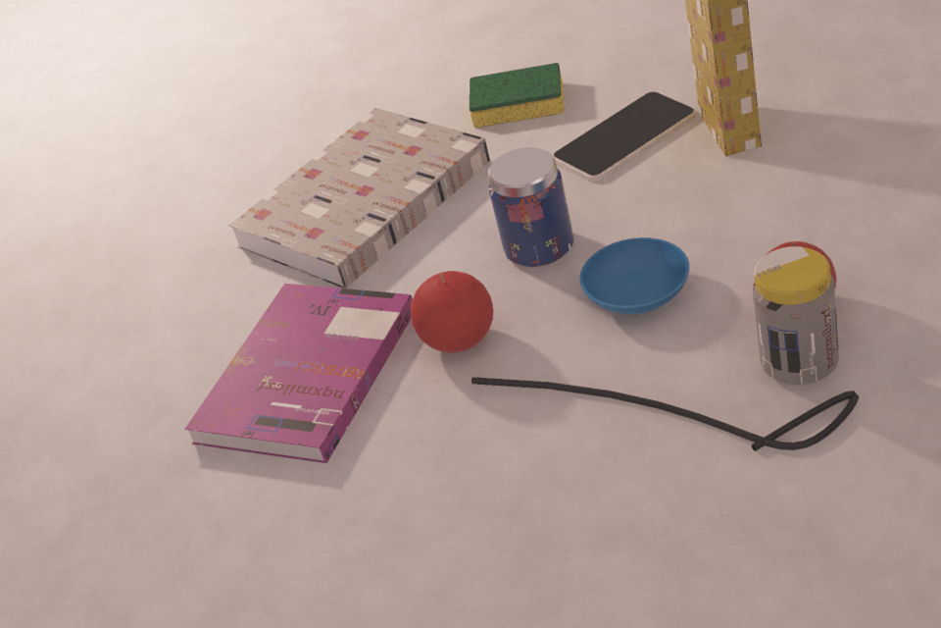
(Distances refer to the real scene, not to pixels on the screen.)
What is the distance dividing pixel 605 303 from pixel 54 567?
1.814 ft

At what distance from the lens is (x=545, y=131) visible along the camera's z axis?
5.478ft

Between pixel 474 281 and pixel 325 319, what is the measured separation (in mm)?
168

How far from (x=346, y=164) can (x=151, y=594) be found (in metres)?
0.583

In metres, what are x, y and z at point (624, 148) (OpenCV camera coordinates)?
(0.168, -0.180, 1.597)

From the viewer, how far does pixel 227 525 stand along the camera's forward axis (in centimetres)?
129.3

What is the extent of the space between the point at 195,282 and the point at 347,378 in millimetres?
291

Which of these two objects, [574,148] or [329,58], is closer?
[574,148]

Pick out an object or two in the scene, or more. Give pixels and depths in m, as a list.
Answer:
- bowl [634,275]: 1.435 m
- book [302,372]: 1.400 m

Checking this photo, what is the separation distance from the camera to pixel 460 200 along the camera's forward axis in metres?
1.600

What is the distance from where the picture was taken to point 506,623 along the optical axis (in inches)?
45.15

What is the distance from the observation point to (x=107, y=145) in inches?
72.97

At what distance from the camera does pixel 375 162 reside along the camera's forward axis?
163.6 centimetres

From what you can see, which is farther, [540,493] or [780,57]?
[780,57]

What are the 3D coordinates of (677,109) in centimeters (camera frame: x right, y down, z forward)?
(23.1, -22.8, 163.4)

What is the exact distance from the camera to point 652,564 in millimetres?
1162

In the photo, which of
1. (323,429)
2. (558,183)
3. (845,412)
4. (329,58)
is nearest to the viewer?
(845,412)

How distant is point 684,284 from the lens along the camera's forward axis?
54.36 inches
